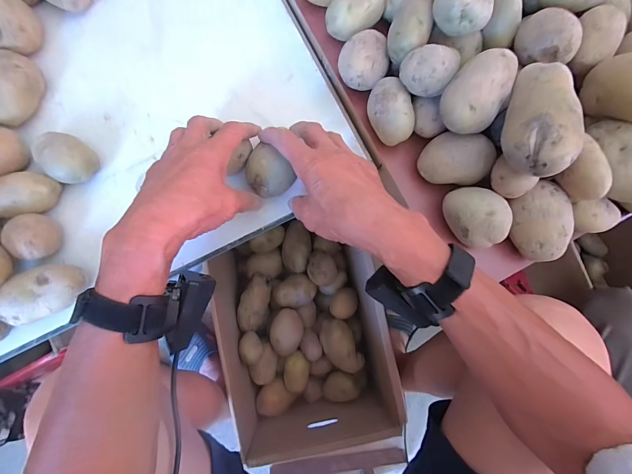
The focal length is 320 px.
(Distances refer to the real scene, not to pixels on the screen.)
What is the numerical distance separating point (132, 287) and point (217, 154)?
13.6 cm

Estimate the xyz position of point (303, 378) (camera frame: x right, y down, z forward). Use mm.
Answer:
(-25, 279, 633)

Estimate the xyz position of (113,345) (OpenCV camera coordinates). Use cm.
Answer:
(-14.7, 7.9, 23.2)

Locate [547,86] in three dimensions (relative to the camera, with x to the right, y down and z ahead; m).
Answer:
(0.215, -0.139, 0.298)

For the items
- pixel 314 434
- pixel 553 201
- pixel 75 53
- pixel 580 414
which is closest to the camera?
pixel 580 414

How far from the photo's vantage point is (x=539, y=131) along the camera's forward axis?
28.2 centimetres

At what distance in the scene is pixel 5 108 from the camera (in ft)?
1.178

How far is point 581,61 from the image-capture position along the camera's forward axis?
0.345m

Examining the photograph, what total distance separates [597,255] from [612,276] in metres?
0.056

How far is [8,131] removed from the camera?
0.360 metres

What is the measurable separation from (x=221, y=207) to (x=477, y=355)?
0.830 feet

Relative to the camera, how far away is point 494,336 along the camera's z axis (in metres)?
0.252

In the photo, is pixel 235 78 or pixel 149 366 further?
pixel 235 78

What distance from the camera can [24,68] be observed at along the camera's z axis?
1.193ft

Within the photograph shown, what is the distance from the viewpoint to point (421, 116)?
0.368 metres

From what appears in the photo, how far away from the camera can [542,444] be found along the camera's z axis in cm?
25.7

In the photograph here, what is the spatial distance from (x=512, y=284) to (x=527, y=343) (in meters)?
0.595

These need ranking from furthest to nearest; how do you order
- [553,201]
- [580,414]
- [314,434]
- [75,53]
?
[314,434] → [75,53] → [553,201] → [580,414]

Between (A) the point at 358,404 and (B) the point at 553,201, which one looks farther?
(A) the point at 358,404

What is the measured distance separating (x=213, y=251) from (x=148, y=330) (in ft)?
0.480

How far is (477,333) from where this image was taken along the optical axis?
0.258m

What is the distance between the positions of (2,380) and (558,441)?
2.378ft

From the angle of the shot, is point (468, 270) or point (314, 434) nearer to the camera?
point (468, 270)
